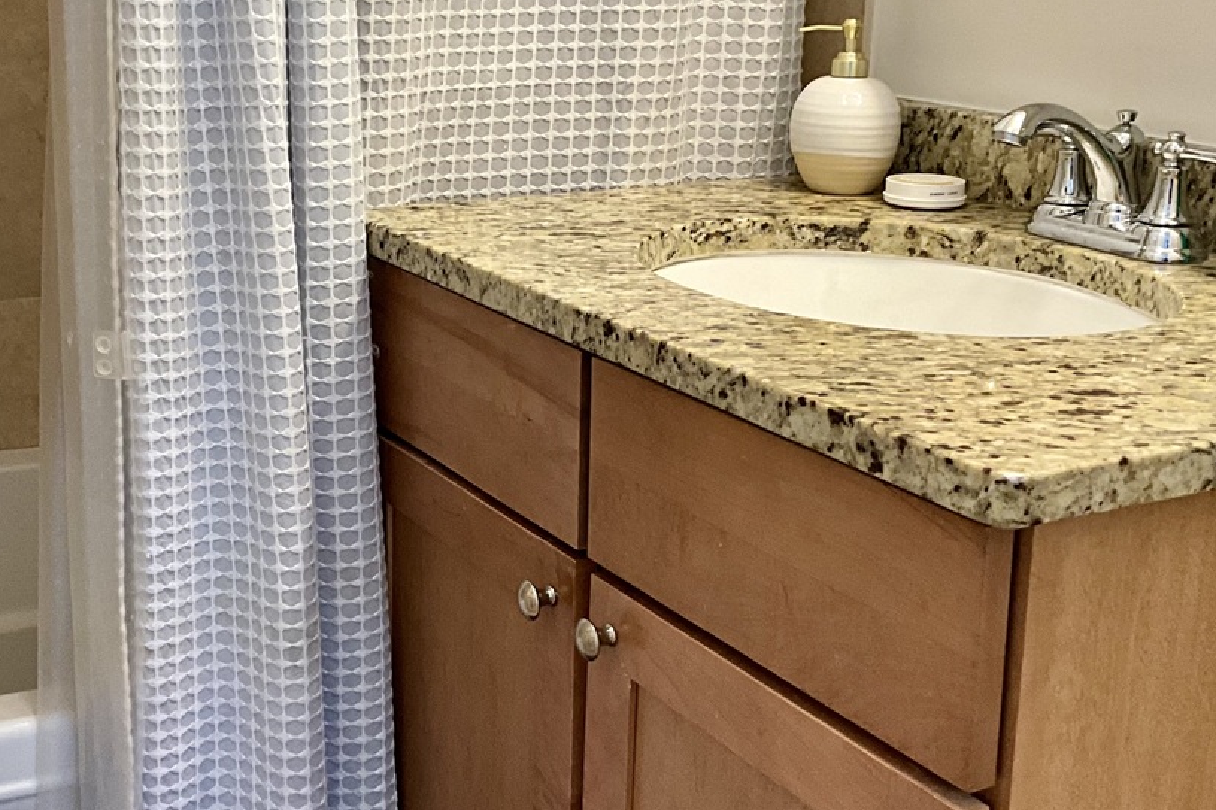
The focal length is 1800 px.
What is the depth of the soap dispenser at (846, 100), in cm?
165.2
